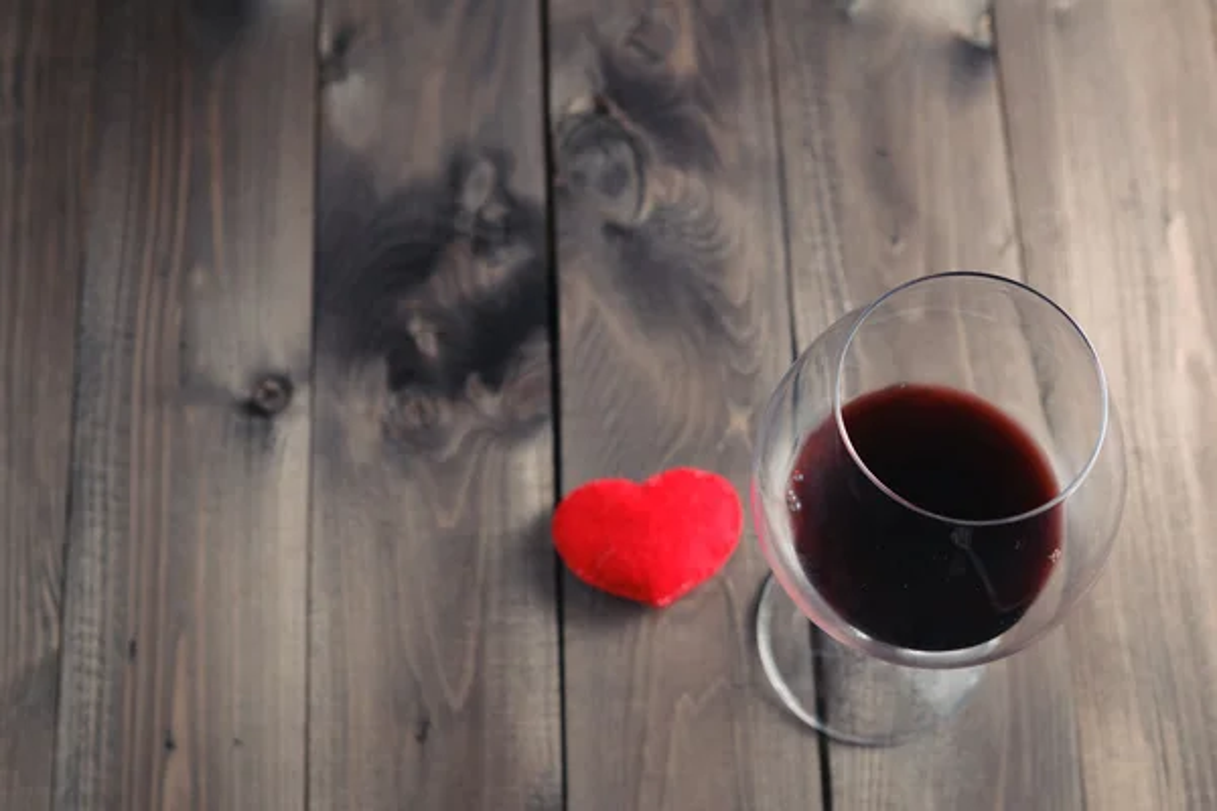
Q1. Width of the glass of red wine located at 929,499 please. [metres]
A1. 0.096 metres

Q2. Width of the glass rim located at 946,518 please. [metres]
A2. 0.070 metres

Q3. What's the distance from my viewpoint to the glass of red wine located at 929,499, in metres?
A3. 0.532 metres

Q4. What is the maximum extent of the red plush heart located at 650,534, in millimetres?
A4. 61 millimetres

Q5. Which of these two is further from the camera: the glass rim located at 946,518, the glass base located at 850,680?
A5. the glass base

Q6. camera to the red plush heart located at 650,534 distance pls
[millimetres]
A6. 660 millimetres

